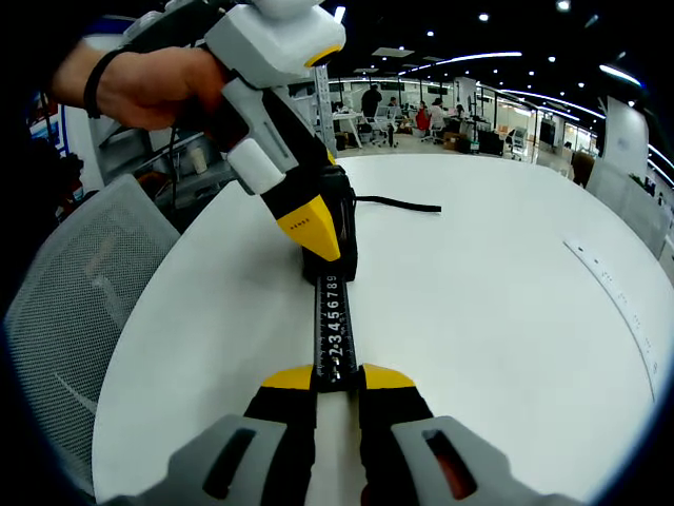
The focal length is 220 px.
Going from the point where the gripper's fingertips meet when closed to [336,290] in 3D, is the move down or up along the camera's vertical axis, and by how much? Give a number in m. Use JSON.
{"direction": "up", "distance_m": 0.040}

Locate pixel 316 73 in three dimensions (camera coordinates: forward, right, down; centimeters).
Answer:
(69.6, -10.3, -80.1)

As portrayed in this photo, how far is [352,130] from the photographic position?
3739mm

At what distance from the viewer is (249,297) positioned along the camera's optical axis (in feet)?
0.613

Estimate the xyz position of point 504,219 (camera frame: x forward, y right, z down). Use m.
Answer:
(0.249, 0.232, -0.059)

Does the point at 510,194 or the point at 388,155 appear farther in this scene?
the point at 388,155

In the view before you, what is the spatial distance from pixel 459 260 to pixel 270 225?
236mm

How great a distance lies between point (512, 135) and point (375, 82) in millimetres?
3715

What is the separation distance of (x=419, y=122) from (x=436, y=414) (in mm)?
5605

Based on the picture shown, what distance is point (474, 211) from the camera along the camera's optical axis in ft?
0.887

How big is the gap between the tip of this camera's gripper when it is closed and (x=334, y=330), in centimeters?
2.2

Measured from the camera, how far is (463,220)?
0.829ft

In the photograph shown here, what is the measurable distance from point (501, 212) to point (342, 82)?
6.269 metres

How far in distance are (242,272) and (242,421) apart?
0.181 metres

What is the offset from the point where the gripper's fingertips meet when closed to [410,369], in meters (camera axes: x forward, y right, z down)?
(-0.002, 0.040, 0.006)

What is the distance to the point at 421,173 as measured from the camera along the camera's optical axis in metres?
0.403

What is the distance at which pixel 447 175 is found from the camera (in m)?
0.394

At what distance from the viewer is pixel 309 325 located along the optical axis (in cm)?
16.0

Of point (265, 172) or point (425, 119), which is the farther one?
point (425, 119)

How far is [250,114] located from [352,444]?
187mm

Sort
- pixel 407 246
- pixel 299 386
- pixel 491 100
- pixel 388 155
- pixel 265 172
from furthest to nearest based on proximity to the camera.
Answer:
pixel 491 100, pixel 388 155, pixel 407 246, pixel 265 172, pixel 299 386

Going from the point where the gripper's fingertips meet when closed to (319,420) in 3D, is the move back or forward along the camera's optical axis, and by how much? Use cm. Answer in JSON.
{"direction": "back", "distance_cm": 2.1}

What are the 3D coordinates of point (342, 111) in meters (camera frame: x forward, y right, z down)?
(3.744, 0.044, -3.005)

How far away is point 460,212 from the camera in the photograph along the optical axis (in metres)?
0.270

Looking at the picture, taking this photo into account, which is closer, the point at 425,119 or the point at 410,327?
the point at 410,327

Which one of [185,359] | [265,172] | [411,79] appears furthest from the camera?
[411,79]

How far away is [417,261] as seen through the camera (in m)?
0.202
